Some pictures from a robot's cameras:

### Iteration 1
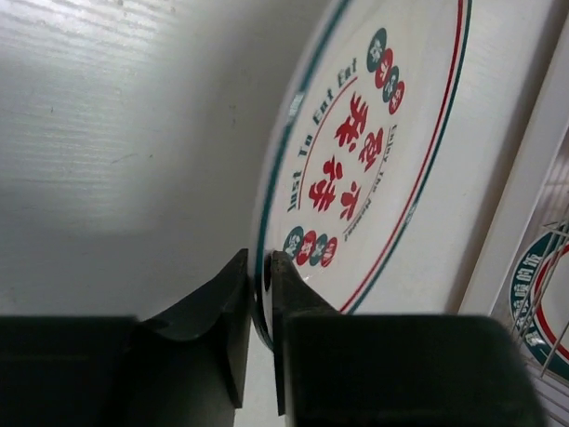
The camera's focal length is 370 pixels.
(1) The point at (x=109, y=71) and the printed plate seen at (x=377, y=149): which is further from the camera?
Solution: the printed plate seen at (x=377, y=149)
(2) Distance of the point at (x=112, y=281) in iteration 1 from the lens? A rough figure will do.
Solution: 15 centimeters

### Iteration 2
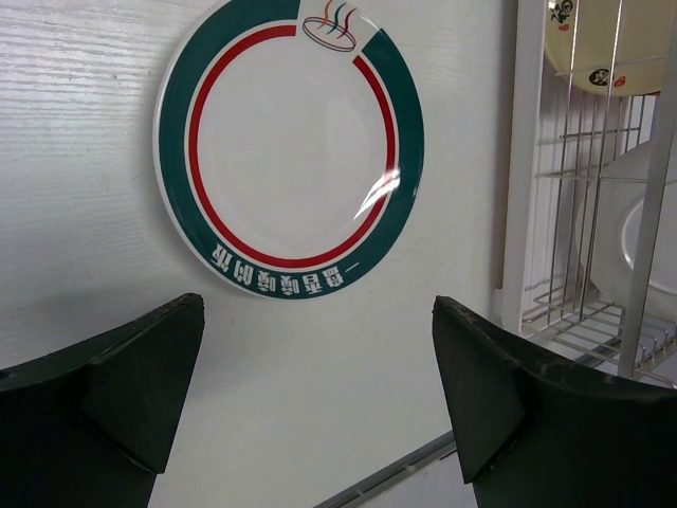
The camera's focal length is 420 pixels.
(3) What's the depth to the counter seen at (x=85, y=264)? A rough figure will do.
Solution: 24 centimeters

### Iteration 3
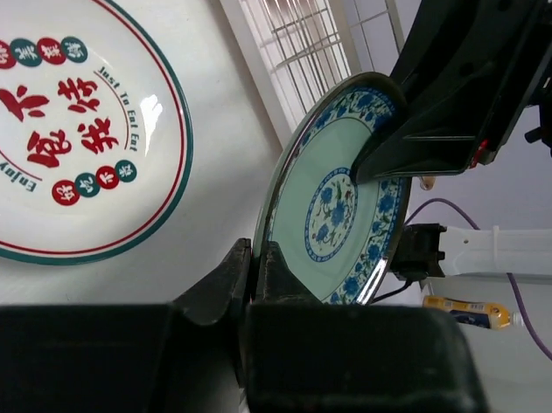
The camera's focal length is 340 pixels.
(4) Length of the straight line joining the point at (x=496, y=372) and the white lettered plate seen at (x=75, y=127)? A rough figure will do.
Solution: 110 centimeters
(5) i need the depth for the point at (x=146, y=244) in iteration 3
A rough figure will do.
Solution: 30 centimeters

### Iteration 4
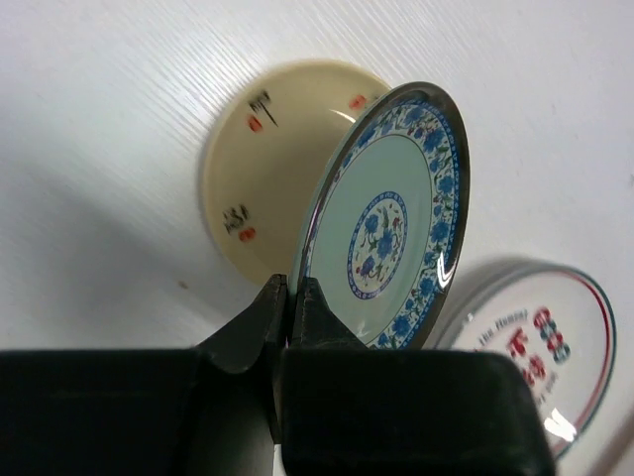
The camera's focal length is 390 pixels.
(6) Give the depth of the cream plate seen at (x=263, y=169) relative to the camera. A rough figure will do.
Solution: 24 centimeters
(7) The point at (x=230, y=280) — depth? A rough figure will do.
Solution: 25 centimeters
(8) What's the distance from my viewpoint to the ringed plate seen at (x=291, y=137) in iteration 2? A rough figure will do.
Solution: 27 centimeters
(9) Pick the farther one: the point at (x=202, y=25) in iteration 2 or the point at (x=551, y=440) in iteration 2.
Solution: the point at (x=202, y=25) in iteration 2
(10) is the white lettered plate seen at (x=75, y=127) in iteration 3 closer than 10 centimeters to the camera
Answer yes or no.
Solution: no
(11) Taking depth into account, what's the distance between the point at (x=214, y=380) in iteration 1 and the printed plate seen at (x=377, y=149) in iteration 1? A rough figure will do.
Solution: 18 centimeters
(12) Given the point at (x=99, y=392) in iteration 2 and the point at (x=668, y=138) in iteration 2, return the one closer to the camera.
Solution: the point at (x=99, y=392) in iteration 2
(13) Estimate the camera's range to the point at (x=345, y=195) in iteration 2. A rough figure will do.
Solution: 31 centimeters
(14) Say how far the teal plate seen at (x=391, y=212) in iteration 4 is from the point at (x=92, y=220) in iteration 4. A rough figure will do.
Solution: 17 centimeters
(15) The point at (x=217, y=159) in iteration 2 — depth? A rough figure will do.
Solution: 25 centimeters
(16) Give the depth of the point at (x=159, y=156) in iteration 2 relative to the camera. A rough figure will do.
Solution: 22 centimeters
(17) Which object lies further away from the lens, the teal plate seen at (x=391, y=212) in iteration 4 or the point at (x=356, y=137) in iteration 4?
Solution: the teal plate seen at (x=391, y=212) in iteration 4
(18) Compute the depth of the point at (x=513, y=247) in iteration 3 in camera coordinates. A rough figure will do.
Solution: 47 centimeters
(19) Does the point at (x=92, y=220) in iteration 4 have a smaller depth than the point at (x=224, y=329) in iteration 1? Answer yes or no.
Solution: no
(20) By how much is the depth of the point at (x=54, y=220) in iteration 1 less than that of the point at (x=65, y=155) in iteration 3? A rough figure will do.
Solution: 11 centimeters
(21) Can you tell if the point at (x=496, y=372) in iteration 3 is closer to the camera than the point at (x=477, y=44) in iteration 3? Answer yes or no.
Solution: no
